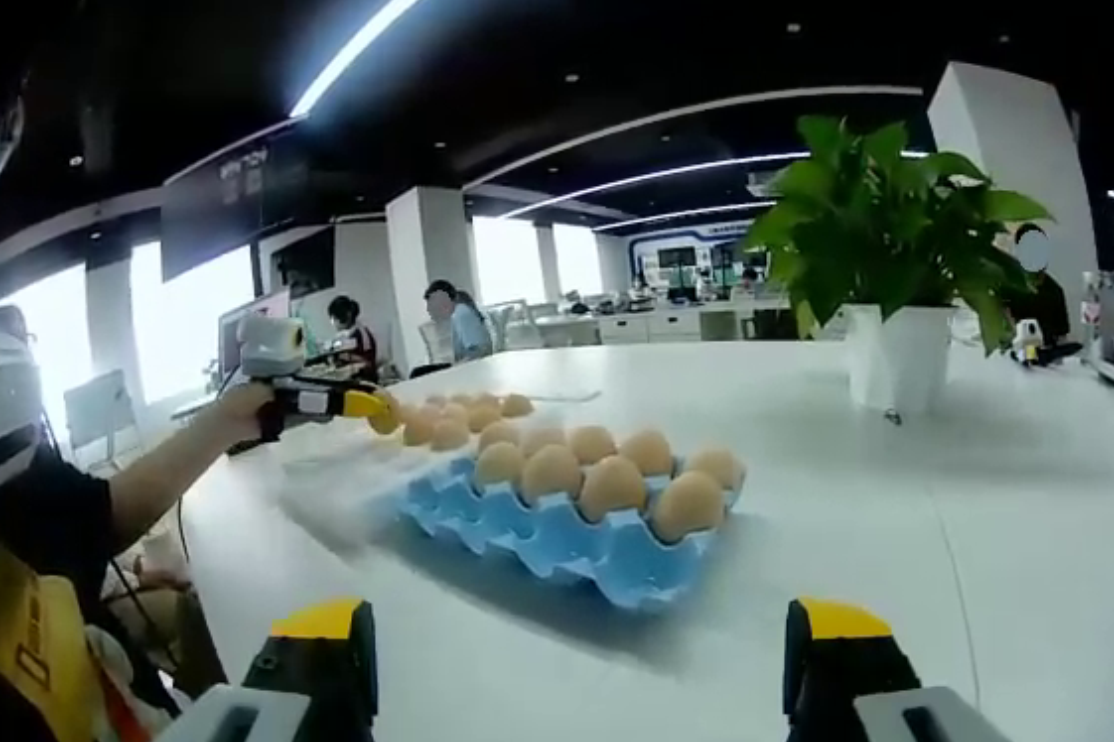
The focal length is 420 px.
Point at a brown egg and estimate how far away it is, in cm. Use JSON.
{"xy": [610, 485], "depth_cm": 23.9}
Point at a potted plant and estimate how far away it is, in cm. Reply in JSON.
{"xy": [880, 233], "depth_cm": 31.7}
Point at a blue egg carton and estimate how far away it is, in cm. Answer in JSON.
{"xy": [638, 570], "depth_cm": 20.5}
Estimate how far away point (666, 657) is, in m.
0.164
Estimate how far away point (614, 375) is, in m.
0.808
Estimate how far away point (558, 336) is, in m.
3.203
